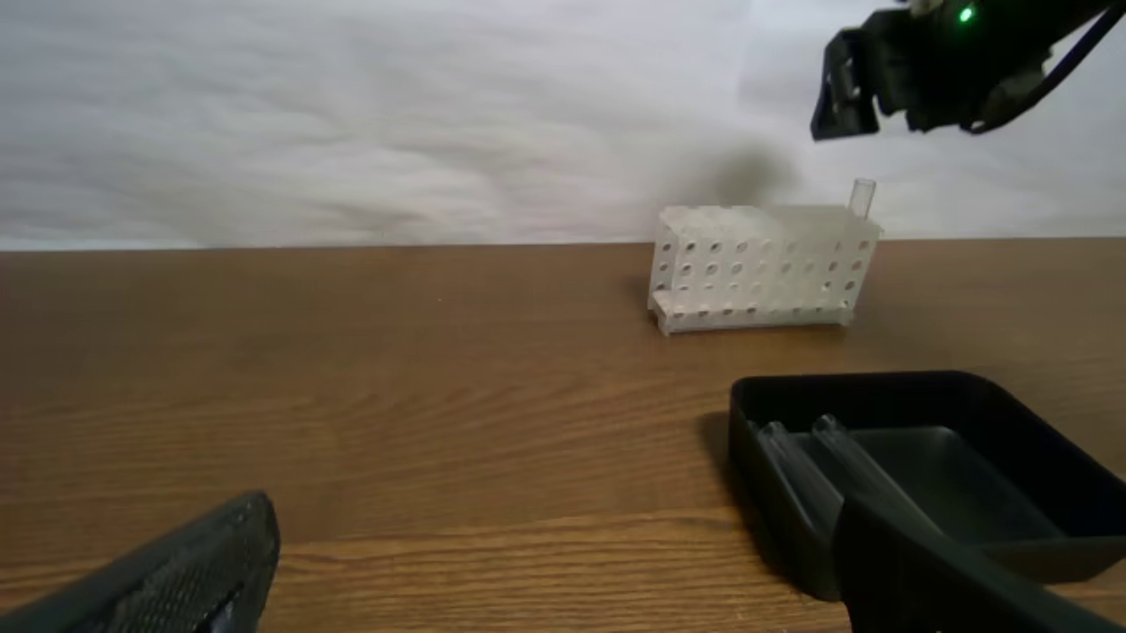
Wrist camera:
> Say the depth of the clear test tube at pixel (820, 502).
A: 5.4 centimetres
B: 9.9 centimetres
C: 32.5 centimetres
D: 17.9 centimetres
C
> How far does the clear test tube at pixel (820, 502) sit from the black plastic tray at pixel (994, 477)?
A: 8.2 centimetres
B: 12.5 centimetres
B
